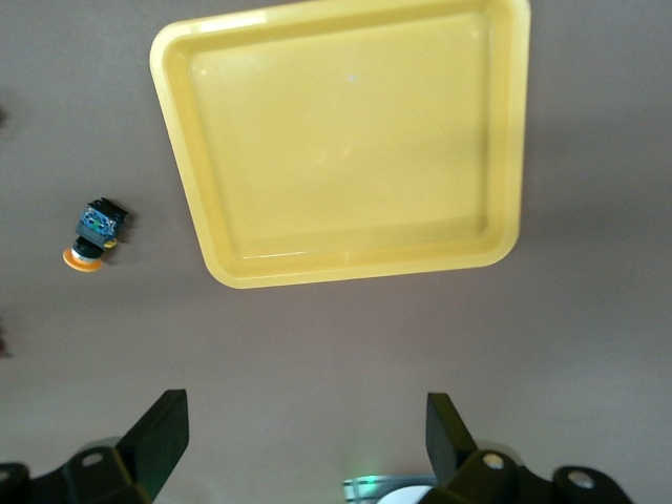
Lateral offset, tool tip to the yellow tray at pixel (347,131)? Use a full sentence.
Centering the tool tip on the yellow tray calls for a sideways translation of 0.9 in to the right.

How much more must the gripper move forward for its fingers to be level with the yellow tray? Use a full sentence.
The gripper's remaining advance to be level with the yellow tray is 10.3 in.

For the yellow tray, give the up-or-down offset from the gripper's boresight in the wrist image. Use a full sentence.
In the gripper's frame, the yellow tray sits relative to its pointing line, up or down, at 6.0 in up.

